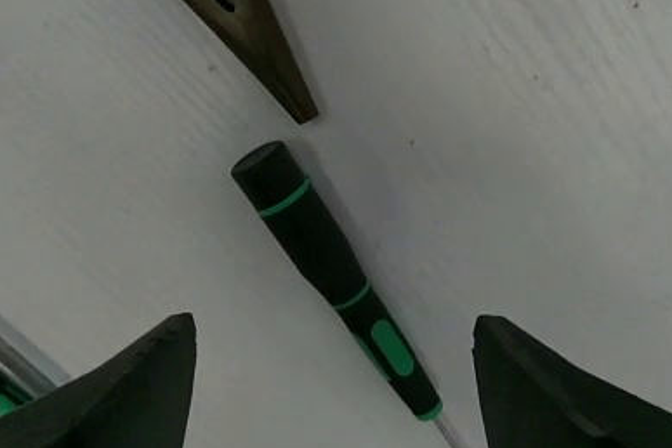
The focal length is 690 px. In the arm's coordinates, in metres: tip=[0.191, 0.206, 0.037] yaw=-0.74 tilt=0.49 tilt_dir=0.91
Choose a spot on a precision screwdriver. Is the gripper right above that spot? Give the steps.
Precision screwdriver: pixel (280, 190)
Where the gripper would land: (337, 262)
Offset right in the image ≈ -0.015 m
Offset up in the image ≈ 0.022 m
Image right, in the arm's axes = (cos(yaw), sin(yaw)) = (cos(-0.74), sin(-0.74)) = (0.738, -0.674)
Image up, in the arm's axes = (-sin(yaw), cos(yaw)) = (0.674, 0.738)
Move = offset right · image right + offset up · image up = -0.015 · (0.738, -0.674) + 0.022 · (0.674, 0.738) = (0.004, 0.026) m
Target = tip + move = (0.191, 0.206) + (0.004, 0.026) = (0.195, 0.232) m
Length of the move = √(0.004² + 0.026²) = 0.026 m
Lined up (within 0.02 m)? 0.026 ≥ 0.02, so no
